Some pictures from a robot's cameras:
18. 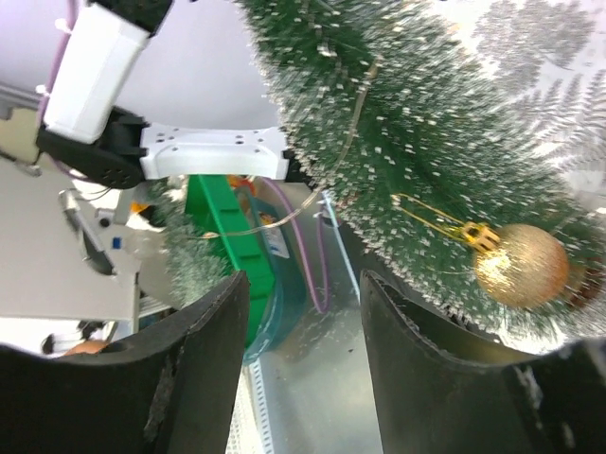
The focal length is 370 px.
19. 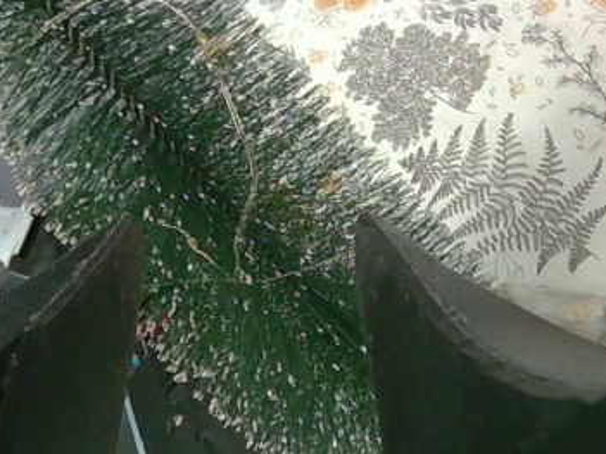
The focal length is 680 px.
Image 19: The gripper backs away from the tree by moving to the right.
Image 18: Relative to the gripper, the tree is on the right.
